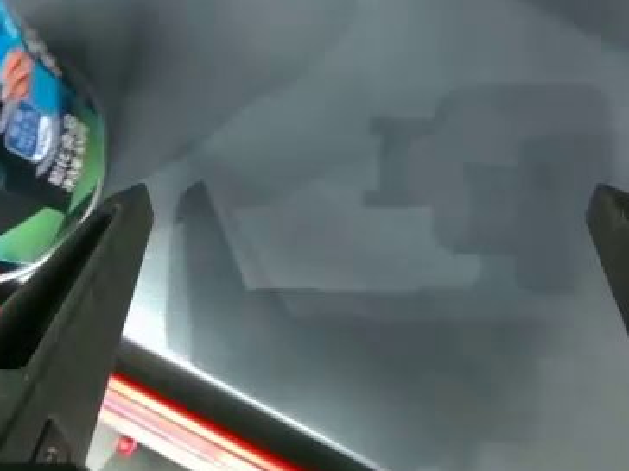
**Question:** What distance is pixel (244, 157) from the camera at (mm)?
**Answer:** 159 millimetres

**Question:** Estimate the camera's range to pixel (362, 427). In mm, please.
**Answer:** 149 millimetres

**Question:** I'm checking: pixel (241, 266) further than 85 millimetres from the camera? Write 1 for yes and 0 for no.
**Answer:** 1

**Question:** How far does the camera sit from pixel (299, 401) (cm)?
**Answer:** 14.9 centimetres

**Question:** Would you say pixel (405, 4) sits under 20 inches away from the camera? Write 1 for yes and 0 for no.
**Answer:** 1

